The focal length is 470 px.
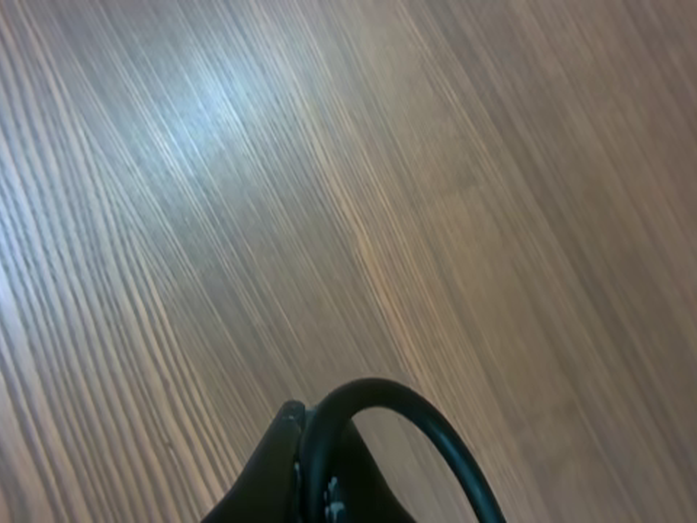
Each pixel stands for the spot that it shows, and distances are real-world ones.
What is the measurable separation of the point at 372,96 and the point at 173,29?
5.32 inches

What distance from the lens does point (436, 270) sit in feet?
1.050

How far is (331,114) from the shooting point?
0.311m

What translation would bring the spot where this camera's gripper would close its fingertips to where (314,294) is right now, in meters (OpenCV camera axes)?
(-0.015, -0.013, 0.206)

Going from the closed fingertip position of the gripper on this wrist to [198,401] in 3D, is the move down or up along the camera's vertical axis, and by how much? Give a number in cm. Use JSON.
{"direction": "down", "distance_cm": 5.1}

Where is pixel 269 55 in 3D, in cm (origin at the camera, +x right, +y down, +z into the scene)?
(-5.2, -13.4, 30.5)

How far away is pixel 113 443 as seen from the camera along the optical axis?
268 mm

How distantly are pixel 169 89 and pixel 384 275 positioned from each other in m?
0.181

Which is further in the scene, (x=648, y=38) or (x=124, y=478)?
(x=648, y=38)

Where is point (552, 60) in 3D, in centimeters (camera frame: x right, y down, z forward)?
(14.8, -14.6, 35.1)

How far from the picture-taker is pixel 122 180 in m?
0.280

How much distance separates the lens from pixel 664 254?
1.181ft

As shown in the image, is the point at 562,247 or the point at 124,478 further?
the point at 562,247

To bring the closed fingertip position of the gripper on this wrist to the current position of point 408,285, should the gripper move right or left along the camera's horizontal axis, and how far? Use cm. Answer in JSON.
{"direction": "right", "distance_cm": 4.7}

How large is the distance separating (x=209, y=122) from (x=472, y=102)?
0.592ft

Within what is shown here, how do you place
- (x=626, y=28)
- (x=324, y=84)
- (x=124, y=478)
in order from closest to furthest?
(x=124, y=478), (x=324, y=84), (x=626, y=28)

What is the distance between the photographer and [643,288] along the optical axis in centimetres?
35.4

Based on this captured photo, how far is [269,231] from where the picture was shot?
0.297 metres

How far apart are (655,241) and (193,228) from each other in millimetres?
330

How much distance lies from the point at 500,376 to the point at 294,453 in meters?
0.278

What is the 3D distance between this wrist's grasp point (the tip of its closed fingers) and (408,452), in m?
0.235

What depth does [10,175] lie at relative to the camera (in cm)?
26.5

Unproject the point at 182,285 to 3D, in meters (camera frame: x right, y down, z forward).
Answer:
(-0.102, 0.015, 0.283)

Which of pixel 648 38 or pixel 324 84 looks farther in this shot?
pixel 648 38

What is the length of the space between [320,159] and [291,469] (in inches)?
10.09

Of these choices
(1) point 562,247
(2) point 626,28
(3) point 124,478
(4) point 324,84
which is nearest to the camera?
(3) point 124,478

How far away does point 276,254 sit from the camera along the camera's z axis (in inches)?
11.70
